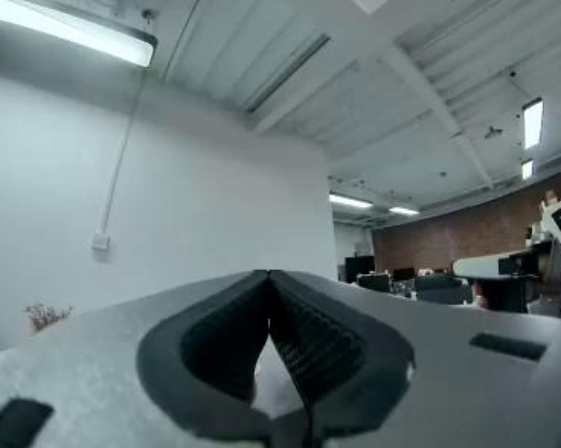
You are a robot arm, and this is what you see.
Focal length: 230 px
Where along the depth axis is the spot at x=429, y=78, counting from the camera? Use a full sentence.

The spot at x=429, y=78 sits 153.0 centimeters from the camera.

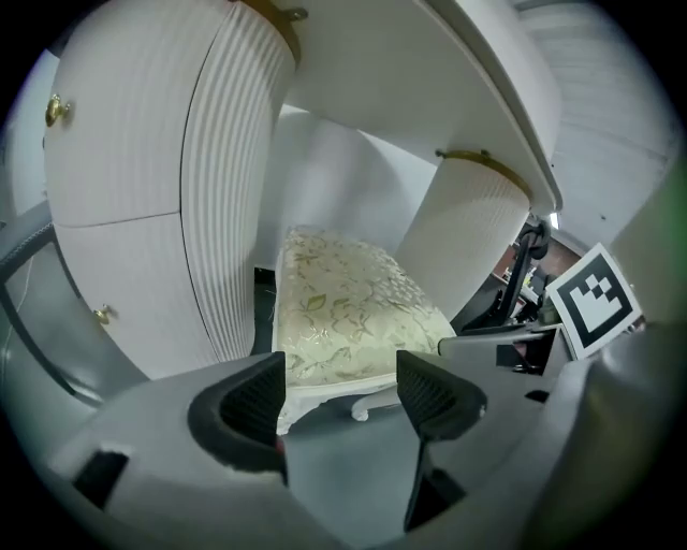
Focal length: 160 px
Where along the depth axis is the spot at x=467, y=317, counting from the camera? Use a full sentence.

The spot at x=467, y=317 sits 98.0 centimeters from the camera.

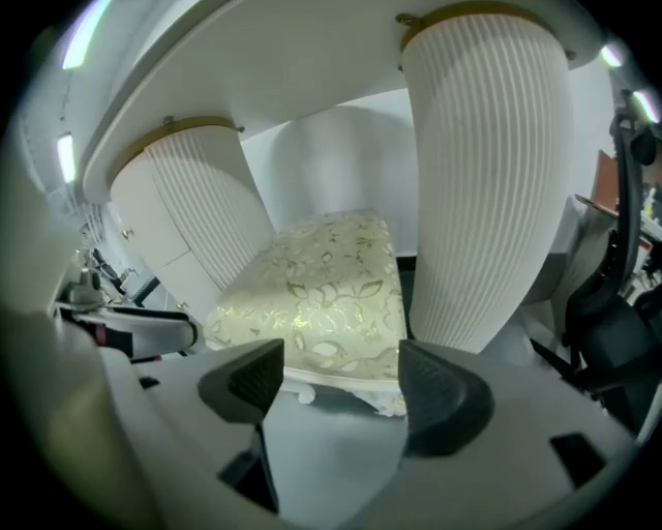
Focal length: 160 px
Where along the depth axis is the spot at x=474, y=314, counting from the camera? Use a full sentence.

The spot at x=474, y=314 sits 24.0 centimeters from the camera.

